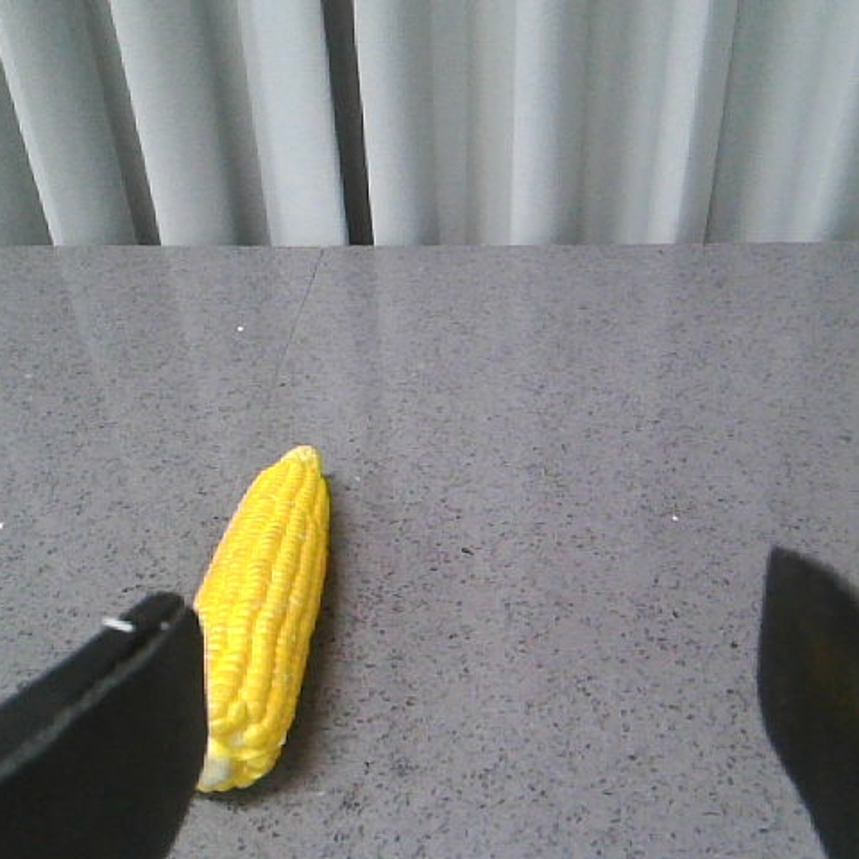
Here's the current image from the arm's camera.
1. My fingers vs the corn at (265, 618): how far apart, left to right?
It's 8 centimetres left.
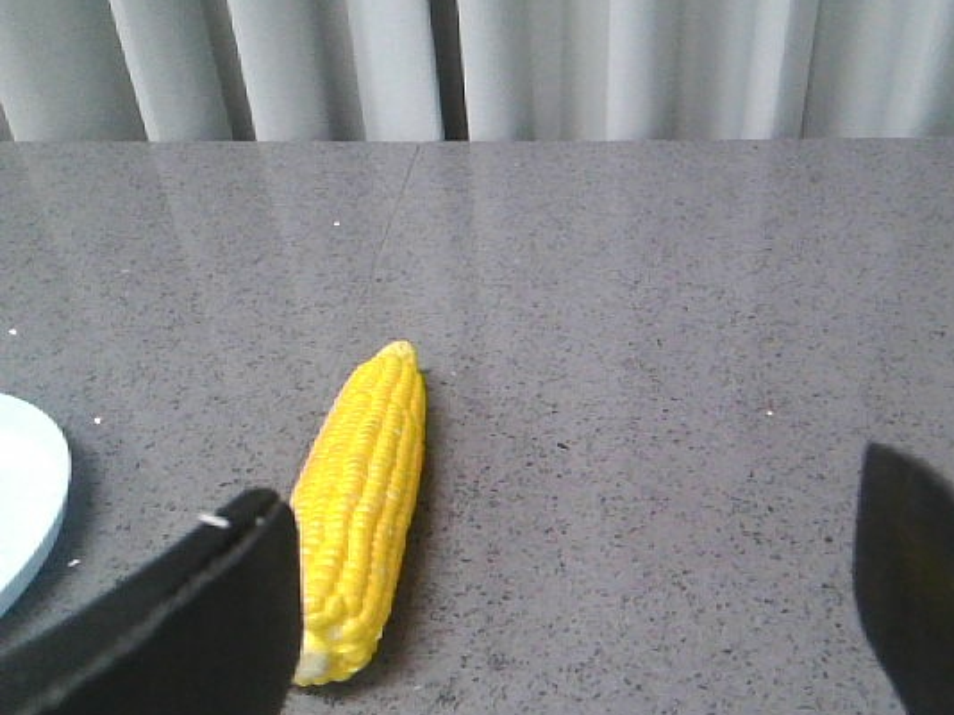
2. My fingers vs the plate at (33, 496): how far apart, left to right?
It's 24 centimetres left.
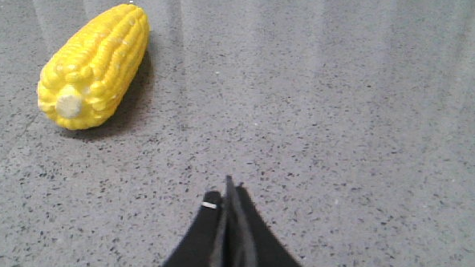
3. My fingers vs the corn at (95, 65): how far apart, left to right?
It's 8 centimetres left.
